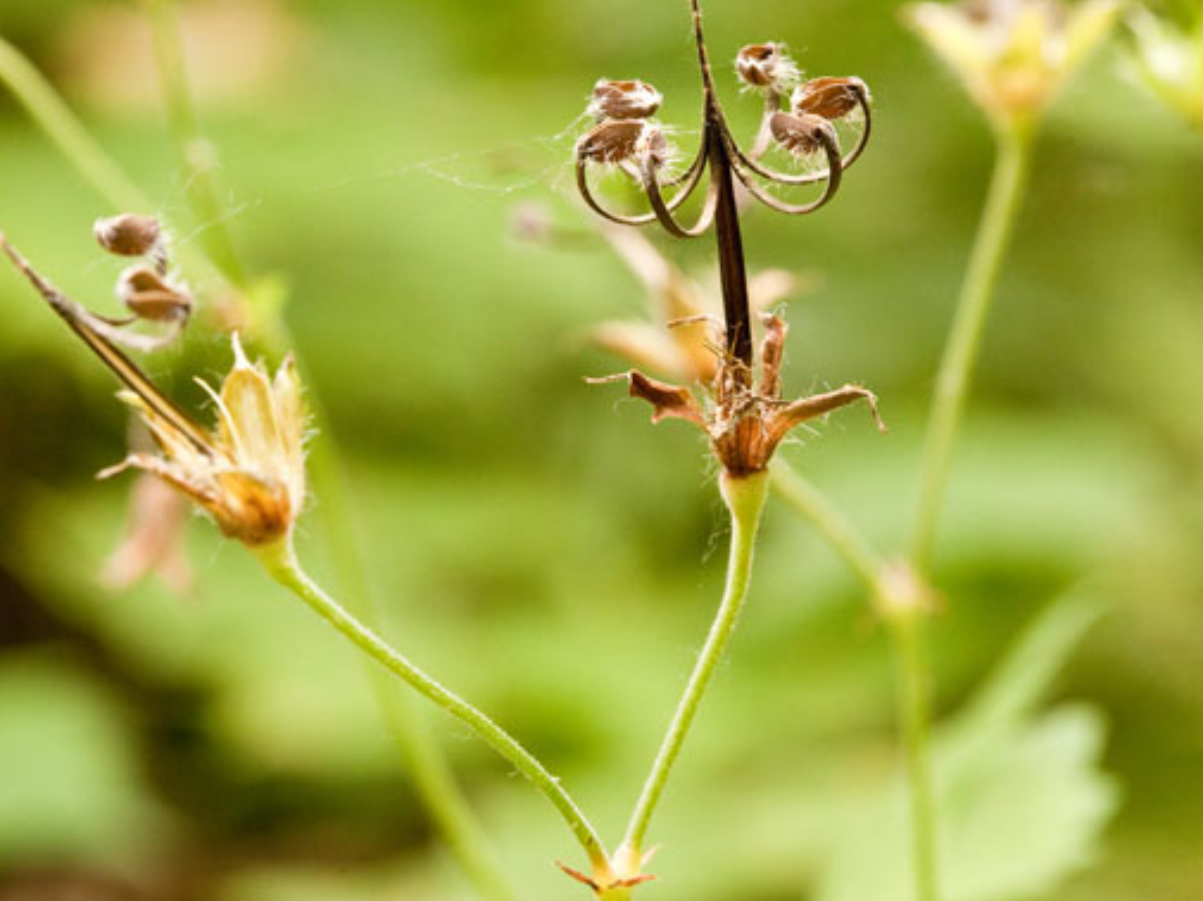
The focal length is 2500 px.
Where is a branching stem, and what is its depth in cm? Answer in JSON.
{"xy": [714, 647], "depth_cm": 12.7}
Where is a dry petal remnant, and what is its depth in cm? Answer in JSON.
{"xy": [745, 405], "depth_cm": 12.9}
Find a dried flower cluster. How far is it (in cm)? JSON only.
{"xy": [723, 167], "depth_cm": 12.8}
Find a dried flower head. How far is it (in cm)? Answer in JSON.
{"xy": [723, 158], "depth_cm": 12.8}
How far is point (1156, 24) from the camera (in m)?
0.18
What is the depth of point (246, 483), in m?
0.13
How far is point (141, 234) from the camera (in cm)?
13.6
